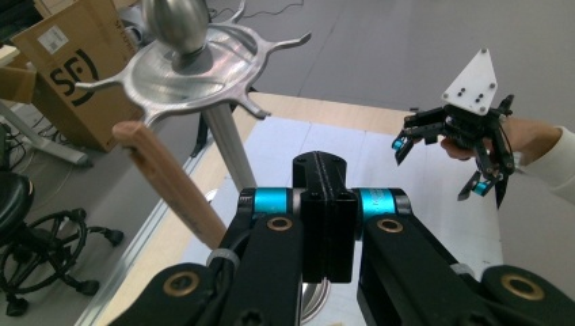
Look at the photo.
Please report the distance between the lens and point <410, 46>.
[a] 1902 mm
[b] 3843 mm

a

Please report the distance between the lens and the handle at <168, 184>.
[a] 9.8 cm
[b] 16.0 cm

b

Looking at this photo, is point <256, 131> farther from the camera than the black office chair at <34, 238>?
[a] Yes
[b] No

b

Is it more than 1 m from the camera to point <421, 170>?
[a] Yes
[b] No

b

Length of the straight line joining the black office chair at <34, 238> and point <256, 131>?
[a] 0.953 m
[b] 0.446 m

a

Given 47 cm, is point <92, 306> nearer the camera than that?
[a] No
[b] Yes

a

